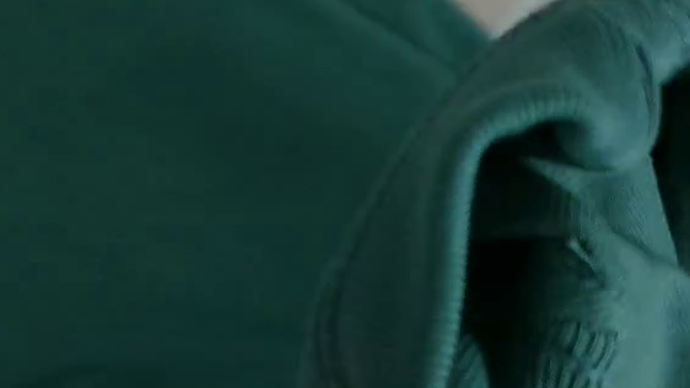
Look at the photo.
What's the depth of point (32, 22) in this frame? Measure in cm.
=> 36.1 centimetres
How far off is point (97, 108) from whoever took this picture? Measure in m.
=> 0.353 metres
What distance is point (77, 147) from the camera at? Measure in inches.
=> 13.7 inches
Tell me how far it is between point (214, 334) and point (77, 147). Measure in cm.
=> 7.2 centimetres
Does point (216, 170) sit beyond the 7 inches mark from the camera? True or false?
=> true
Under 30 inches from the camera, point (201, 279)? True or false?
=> true
